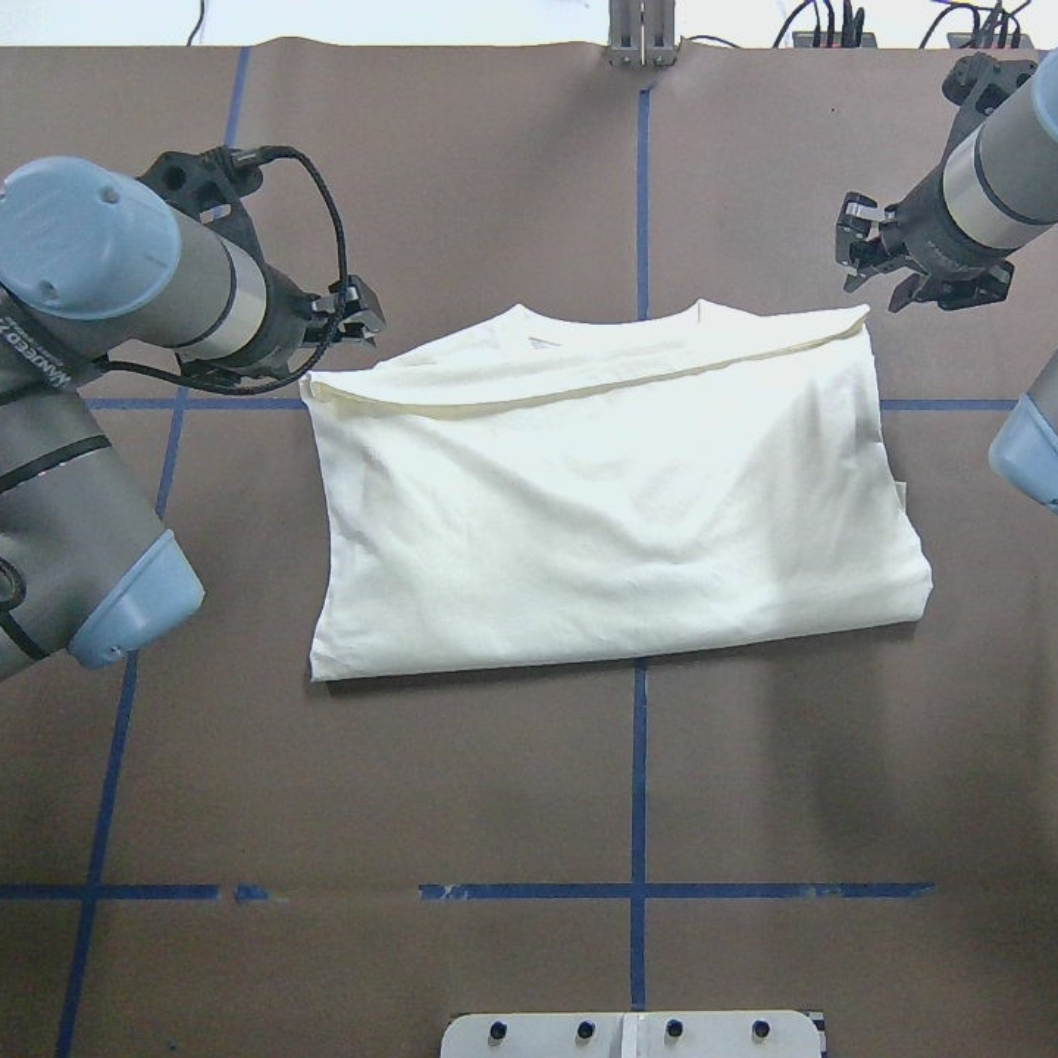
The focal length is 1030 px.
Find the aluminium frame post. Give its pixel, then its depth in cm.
(641, 33), 99.1 cm
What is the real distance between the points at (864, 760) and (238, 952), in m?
0.48
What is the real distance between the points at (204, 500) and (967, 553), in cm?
63.8
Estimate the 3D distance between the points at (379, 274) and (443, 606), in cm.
33.4
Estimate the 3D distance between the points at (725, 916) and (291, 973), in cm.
31.3
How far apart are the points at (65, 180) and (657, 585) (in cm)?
48.5
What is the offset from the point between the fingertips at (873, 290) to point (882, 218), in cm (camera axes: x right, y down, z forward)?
-1.6, -2.5, -11.0
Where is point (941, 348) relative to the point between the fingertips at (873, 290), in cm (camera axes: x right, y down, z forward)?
8.2, 2.9, 10.3
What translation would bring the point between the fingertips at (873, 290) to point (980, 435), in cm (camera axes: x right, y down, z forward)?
10.7, 11.0, 7.0
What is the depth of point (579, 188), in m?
0.98
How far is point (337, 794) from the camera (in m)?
0.78
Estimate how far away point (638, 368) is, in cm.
89.4
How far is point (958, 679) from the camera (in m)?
0.82
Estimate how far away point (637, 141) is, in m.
1.00
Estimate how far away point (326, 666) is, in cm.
79.7
